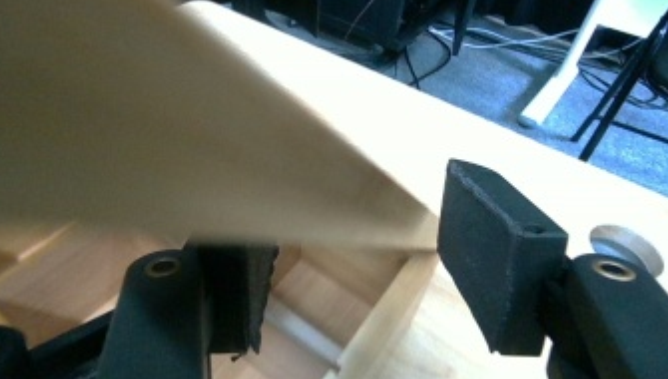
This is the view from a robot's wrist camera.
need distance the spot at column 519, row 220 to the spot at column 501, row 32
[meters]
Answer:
Just about 2.005m.
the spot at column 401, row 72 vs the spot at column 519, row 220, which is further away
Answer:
The spot at column 401, row 72 lies farther out.
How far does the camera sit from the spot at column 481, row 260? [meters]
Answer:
I'd estimate 0.086m.
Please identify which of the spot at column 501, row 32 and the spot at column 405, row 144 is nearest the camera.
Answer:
The spot at column 405, row 144 is closer.
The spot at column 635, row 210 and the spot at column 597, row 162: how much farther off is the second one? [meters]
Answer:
0.967m more distance.
